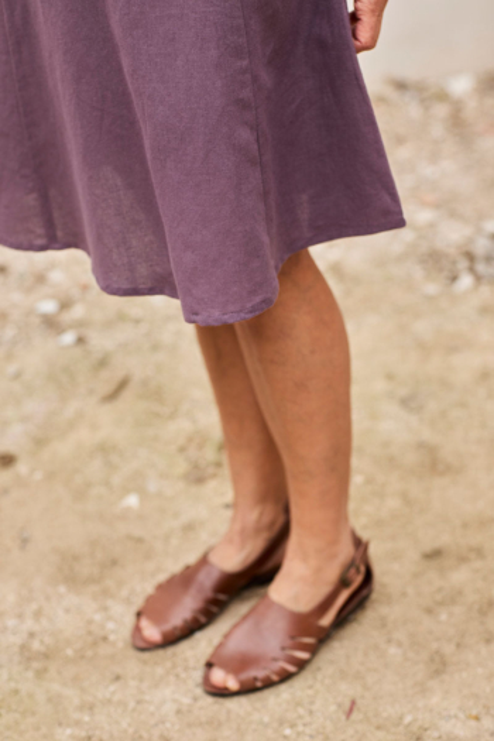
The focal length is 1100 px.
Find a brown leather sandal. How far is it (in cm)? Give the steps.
Pixel: (288, 631)
Opposite edges: (206, 690), (371, 570)
Span in the image = sqrt((371 - 206)^2 + (690 - 570)^2) = 204 px
Physical span: about 22.5 cm
Distance from the camera = focal length * physical span / span in the image = 1100 * 22.5 / 204 = 121.3 cm
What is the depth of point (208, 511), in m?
1.515
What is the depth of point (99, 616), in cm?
135.5
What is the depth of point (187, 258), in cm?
96.6
